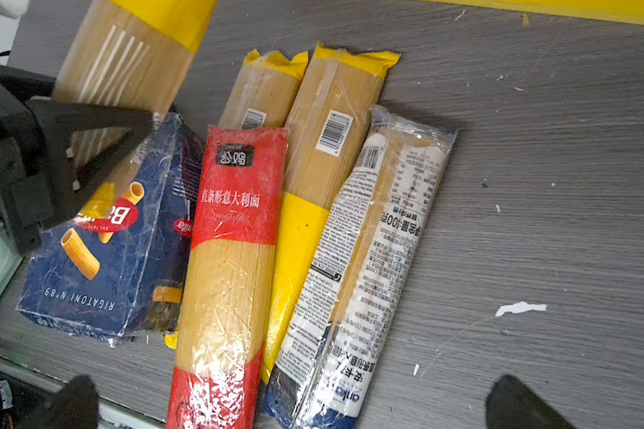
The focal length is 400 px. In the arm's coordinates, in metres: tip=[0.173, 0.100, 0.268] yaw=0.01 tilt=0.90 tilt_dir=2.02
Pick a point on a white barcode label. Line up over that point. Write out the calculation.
White barcode label: pixel (330, 141)
Where the gripper would land: (450, 332)
Gap right in the image ≈ -0.084 m
Gap up in the image ≈ 0.160 m
Image right, in the arm's axes = (cos(yaw), sin(yaw)) = (cos(0.01), sin(0.01)) = (1.000, 0.010)
Image up, in the arm's axes = (-sin(yaw), cos(yaw)) = (-0.010, 1.000)
Move = gap right × image right + gap up × image up = -0.084 × (1.000, 0.010) + 0.160 × (-0.010, 1.000) = (-0.086, 0.159) m
Goal = tip + move = (0.173, 0.100) + (-0.086, 0.159) = (0.087, 0.259) m
Length of the move = √((-0.086)² + 0.159²) = 0.181 m
Lined up already (within 0.02 m)? 0.181 ≥ 0.02, so no
